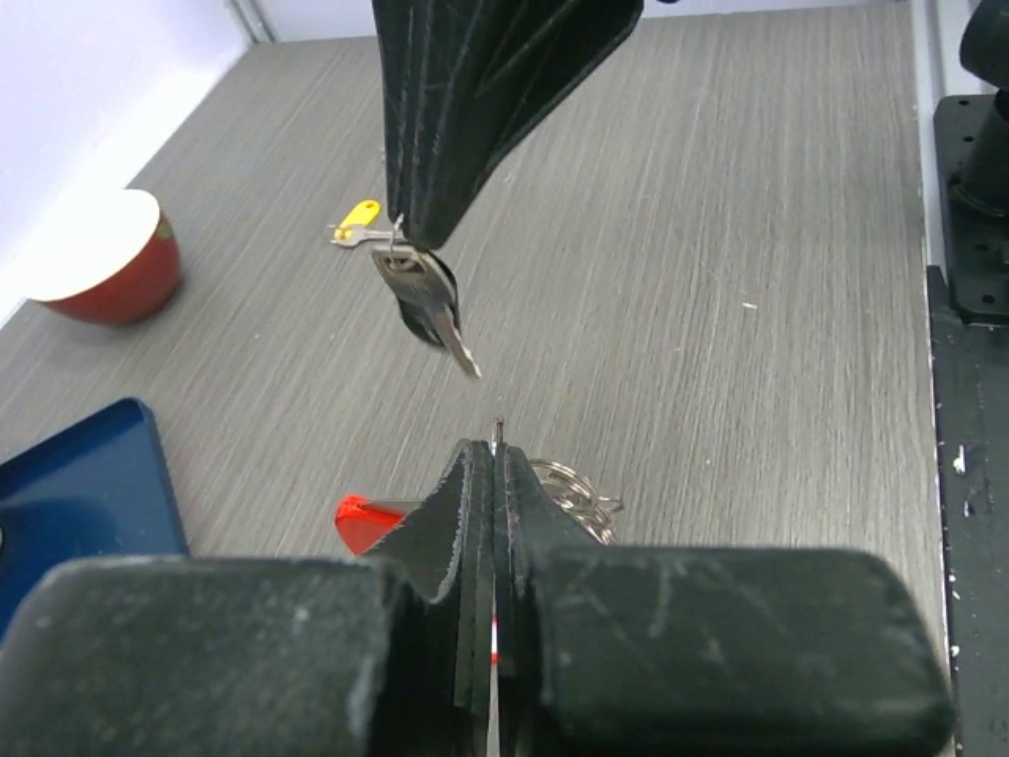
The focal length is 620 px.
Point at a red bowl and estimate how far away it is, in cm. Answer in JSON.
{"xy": [68, 272], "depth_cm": 48.0}
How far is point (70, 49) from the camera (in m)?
0.587
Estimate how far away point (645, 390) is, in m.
0.360
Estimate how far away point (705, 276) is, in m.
0.397
